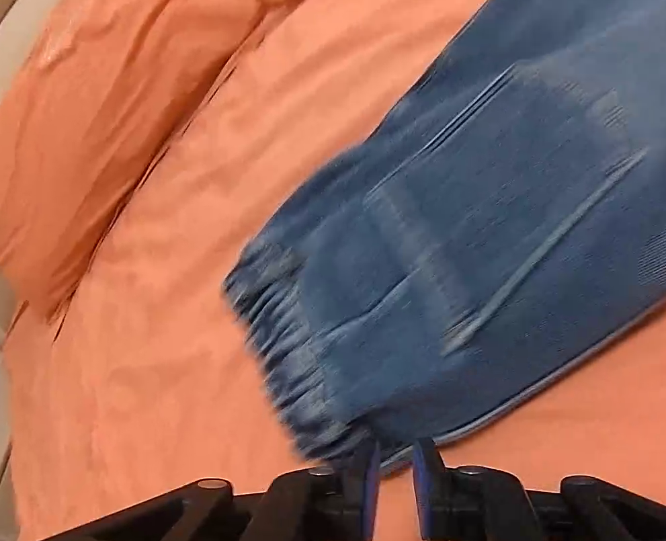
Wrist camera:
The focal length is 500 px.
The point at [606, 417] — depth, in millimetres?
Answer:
191
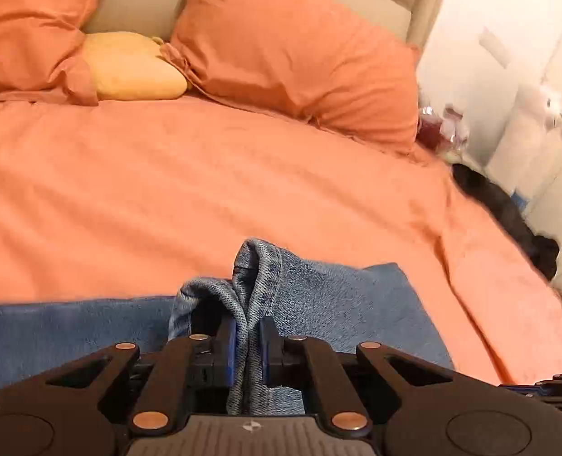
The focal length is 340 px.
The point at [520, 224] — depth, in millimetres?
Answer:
1008
